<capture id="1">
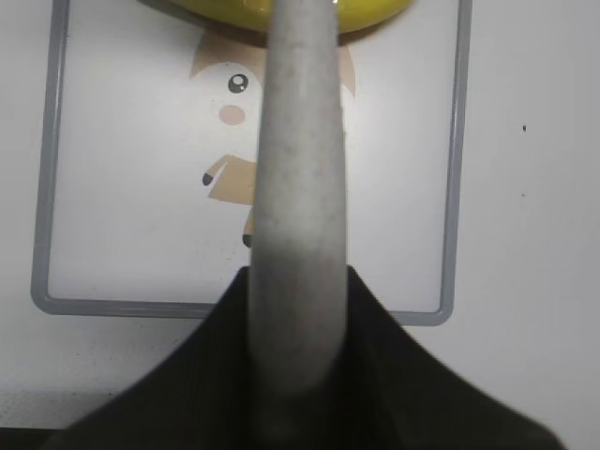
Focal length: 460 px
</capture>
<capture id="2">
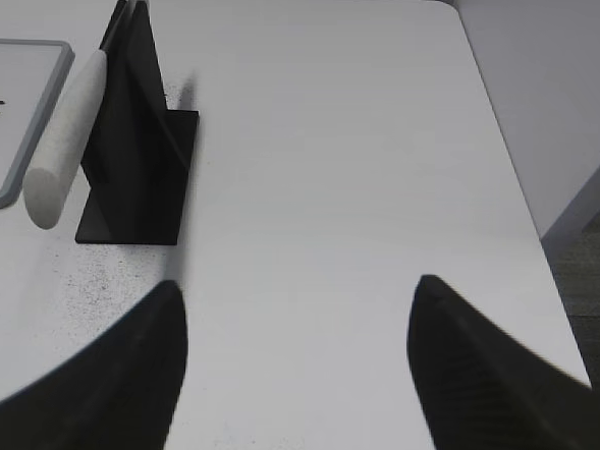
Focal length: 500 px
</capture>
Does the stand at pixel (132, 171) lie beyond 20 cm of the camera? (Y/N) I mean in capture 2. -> Y.
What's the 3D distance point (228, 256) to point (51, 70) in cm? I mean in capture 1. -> 13.0 cm.
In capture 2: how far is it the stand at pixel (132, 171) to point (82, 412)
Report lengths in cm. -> 32.8 cm.
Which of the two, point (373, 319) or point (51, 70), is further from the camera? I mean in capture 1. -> Point (51, 70).
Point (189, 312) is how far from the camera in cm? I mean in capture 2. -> 36.9 cm.
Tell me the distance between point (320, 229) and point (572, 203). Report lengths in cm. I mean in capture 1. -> 24.2 cm.
